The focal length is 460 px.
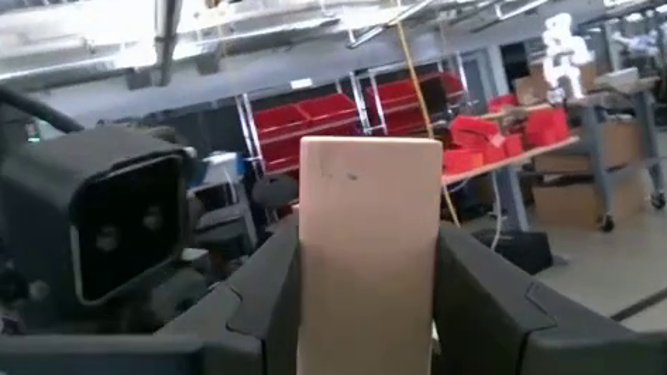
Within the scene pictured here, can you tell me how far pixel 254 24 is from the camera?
14.137 ft

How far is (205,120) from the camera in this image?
4111mm

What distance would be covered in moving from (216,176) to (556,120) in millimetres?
2528

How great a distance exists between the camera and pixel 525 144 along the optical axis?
8.968 ft

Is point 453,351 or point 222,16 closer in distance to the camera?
point 453,351

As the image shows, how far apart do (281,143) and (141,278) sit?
12.700ft

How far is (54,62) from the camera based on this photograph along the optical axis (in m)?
3.712

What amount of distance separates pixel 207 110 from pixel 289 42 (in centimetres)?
109.9

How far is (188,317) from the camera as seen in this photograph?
6.3 cm

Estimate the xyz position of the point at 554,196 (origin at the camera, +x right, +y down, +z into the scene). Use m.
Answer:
(1.622, 0.063, 3.430)

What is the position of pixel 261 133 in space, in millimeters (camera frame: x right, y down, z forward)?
(-635, -477, 3951)

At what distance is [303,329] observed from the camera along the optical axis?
0.319 feet

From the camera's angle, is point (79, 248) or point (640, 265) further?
point (640, 265)

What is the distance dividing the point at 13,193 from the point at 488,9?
549.5cm

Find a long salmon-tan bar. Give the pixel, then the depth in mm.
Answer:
(368, 278), 95 mm

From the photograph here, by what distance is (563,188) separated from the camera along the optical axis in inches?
132.04

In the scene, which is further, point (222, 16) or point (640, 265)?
point (222, 16)

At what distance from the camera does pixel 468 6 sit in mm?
4897
